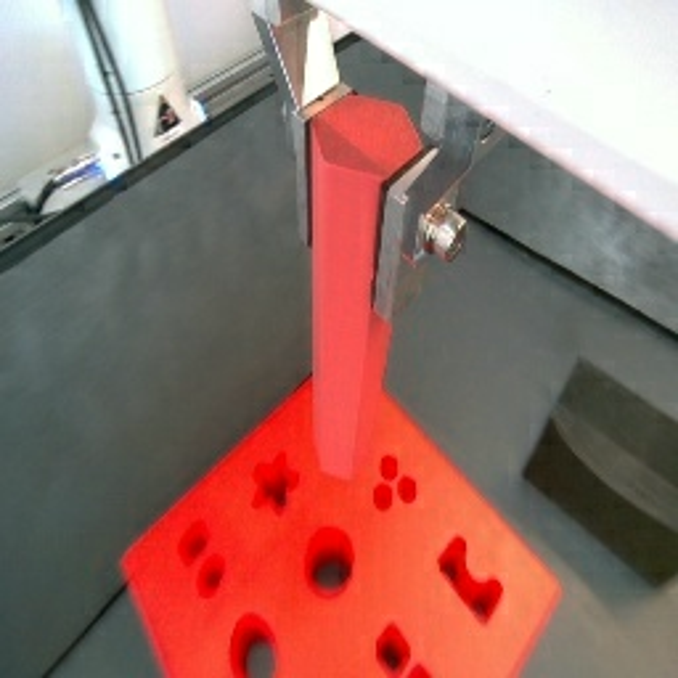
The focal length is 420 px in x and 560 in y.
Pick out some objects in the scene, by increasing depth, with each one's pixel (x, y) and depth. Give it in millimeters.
- red board with holes: [398, 568]; 299 mm
- black block: [607, 456]; 383 mm

